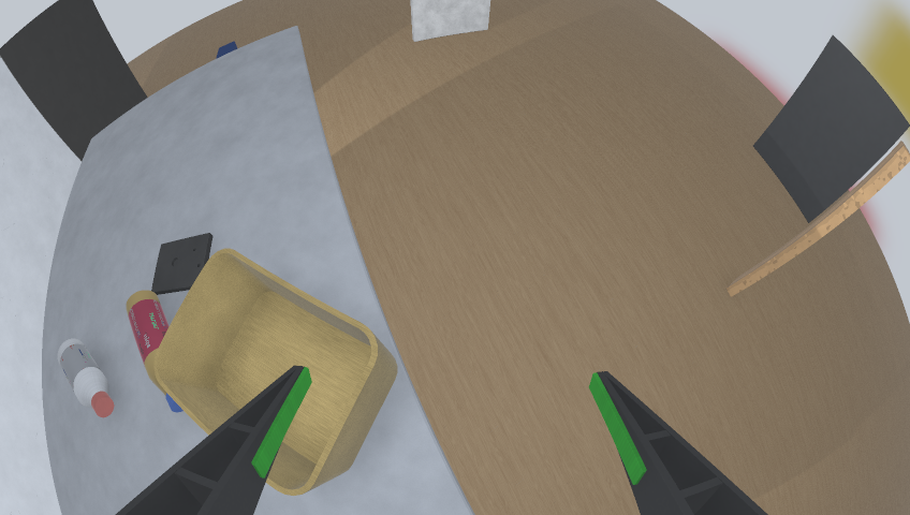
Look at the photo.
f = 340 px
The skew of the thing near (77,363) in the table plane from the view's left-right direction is 21°.
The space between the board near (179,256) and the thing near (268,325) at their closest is 7.6 cm.
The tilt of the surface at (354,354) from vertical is 90°.
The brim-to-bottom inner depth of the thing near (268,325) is 8.6 cm.
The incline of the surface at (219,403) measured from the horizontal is 90°.
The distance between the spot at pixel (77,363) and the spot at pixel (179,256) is 21.0 cm.
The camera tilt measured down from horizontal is 64°.
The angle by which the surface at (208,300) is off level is 90°.
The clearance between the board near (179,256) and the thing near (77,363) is 13.1 cm.
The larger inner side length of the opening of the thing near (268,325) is 16.1 cm.
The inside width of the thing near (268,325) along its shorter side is 12.1 cm.
